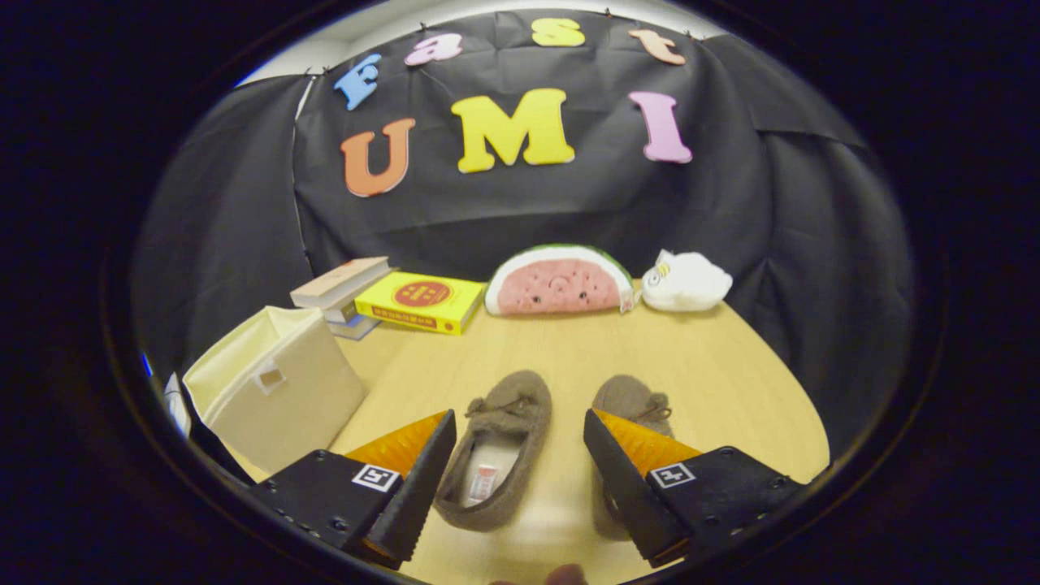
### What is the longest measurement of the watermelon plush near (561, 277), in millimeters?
Around 274 mm.

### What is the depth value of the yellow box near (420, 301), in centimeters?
Around 51.6 cm.

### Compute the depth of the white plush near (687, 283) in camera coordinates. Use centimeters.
Around 43.2 cm.

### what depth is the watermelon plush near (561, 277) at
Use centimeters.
Around 48.7 cm.

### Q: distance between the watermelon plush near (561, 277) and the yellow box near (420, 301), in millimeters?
Around 294 mm.

